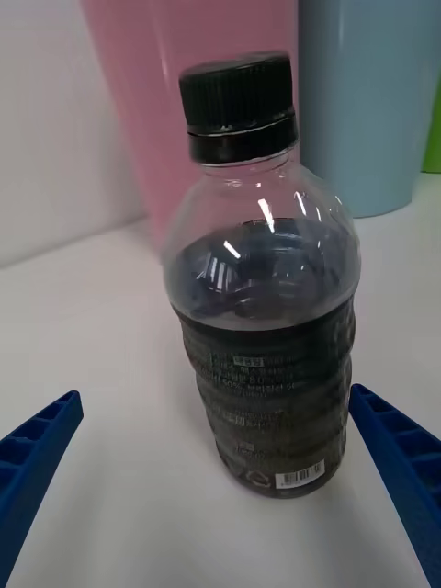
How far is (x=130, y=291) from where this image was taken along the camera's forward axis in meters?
0.338

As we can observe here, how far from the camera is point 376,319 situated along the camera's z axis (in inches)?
10.02

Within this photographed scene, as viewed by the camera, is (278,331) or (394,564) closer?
(278,331)

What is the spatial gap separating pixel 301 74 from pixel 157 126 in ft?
0.499

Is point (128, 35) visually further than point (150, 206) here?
No

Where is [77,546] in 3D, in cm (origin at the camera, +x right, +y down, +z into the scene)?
(-6.5, 11.5, 16.4)

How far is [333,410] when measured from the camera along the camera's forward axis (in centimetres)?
13.3

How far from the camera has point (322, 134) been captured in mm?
342

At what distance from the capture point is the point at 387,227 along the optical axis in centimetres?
35.9

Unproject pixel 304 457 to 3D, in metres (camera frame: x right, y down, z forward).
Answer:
(0.033, 0.063, 0.140)

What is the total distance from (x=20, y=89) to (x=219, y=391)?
0.369 meters

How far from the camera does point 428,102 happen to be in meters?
0.329

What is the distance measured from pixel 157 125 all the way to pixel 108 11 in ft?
0.228

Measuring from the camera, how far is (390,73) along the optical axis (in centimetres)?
29.6

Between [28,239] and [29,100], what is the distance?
0.468 ft

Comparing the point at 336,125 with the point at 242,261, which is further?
the point at 336,125

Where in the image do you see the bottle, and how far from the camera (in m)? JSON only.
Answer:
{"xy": [262, 303], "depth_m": 0.099}

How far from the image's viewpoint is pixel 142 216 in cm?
46.6
